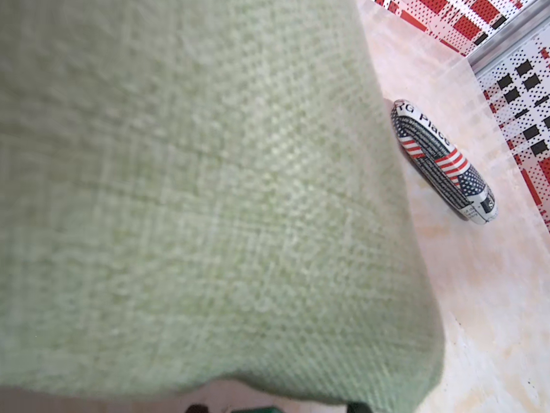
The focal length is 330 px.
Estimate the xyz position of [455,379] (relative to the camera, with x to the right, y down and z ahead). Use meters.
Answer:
(0.144, 0.130, 0.253)

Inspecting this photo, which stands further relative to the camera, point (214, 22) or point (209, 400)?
point (209, 400)

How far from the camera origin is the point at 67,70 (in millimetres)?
41

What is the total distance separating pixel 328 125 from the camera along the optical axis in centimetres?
6.8

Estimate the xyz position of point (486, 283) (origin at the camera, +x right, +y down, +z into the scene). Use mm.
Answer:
(224, 78, 343)

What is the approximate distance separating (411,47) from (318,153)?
0.518 metres

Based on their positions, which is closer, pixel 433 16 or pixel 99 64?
pixel 99 64

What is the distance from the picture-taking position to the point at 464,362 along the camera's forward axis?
0.269 metres

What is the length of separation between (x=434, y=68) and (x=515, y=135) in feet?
0.789

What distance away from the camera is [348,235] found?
0.218 ft

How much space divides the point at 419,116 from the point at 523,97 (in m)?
0.439

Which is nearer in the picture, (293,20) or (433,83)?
(293,20)

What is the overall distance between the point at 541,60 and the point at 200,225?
0.768 meters

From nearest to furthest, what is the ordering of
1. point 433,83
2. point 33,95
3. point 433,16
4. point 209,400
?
point 33,95 < point 209,400 < point 433,83 < point 433,16

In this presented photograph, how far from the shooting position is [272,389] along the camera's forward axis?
7.6cm

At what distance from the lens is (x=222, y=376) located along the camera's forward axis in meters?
0.069

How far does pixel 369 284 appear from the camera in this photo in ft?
0.229

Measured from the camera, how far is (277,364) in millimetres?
67

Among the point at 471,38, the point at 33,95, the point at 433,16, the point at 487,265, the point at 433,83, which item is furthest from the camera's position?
the point at 471,38

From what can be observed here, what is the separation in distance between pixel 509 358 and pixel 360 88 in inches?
13.64

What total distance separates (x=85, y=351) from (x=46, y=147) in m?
0.031

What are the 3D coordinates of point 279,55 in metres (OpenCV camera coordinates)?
(0.001, -0.025, 0.063)

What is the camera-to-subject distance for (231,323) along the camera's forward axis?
0.057 m
